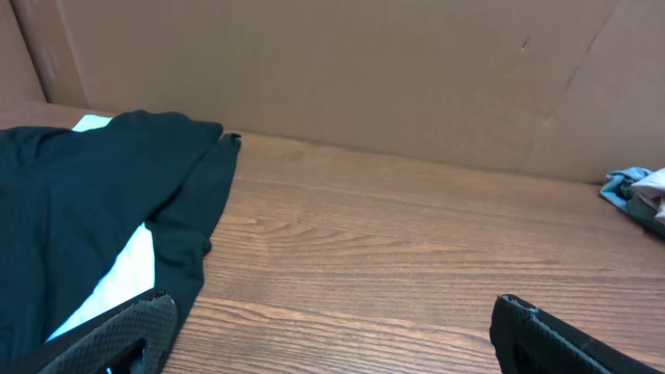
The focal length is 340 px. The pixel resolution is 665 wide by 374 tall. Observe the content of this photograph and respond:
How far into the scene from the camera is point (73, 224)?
297 mm

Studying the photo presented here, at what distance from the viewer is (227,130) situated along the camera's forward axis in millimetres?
619

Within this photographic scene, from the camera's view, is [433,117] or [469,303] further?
[433,117]

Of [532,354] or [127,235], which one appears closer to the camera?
[532,354]

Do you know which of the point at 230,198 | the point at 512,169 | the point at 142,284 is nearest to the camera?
the point at 142,284

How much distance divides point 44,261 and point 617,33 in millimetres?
745

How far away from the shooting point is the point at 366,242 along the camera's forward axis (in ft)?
1.29

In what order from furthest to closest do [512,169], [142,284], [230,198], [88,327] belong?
[512,169], [230,198], [142,284], [88,327]

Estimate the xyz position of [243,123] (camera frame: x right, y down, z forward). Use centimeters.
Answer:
(-16.4, -11.8, 61.3)

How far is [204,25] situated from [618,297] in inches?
25.83

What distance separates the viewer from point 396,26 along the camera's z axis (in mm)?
500

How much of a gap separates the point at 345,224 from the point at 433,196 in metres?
0.17

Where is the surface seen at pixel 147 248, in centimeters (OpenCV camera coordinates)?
(-16.6, 5.4, 29.9)

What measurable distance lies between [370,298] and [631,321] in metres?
0.28

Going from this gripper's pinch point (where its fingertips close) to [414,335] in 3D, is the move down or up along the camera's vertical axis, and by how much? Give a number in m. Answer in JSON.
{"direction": "down", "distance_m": 0.095}

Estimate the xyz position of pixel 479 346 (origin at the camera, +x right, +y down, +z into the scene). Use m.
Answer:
(0.127, 0.138, 0.292)

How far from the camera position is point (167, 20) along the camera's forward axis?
1.695 ft

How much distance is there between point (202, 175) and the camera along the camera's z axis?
1.431ft

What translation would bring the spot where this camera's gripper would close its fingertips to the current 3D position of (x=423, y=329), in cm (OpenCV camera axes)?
(8.1, 9.2, 20.4)

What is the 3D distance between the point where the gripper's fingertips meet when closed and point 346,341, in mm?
205

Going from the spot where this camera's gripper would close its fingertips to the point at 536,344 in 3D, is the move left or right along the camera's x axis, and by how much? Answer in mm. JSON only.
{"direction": "right", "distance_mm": 47}

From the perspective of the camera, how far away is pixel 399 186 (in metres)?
0.53

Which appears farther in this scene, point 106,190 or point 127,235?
point 106,190

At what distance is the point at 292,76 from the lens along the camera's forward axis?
1.823ft

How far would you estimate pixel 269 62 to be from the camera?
544 mm

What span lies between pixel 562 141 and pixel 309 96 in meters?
0.46

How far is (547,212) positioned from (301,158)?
1.305ft
